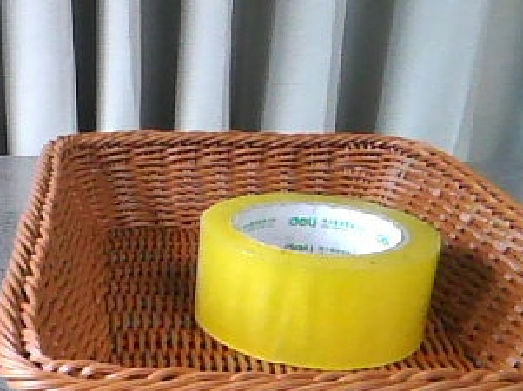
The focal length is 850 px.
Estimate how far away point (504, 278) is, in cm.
39.7
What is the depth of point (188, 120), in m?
0.77
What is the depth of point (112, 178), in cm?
54.5
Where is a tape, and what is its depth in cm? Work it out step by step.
Location: (310, 278)
Endpoints: (196, 271), (430, 291)
Span in pixels = √((430 - 196)² + (291 - 271)²) = 235 px
True span ≈ 10.4 cm
Distance = focal length × true span / span in pixels = 850 × 10.4 / 235 = 37.6 cm
